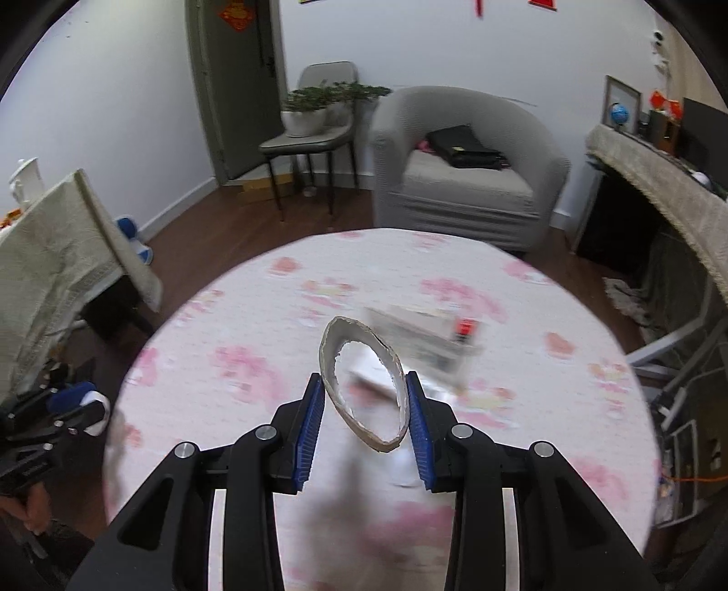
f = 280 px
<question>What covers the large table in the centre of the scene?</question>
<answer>The table is covered with a white cloth bearing a pink floral pattern.</answer>
<question>Next: the point at (x=371, y=203) or the armchair at (x=463, y=167), which is closer to the camera?</question>
<answer>the armchair at (x=463, y=167)</answer>
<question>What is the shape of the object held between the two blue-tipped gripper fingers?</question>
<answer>The object is a thin ring that appears oval from this angle.</answer>
<question>depth from camera for the box at (x=422, y=341)</question>
<answer>roughly 169 mm</answer>
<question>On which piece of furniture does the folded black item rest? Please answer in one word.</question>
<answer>Armchair</answer>
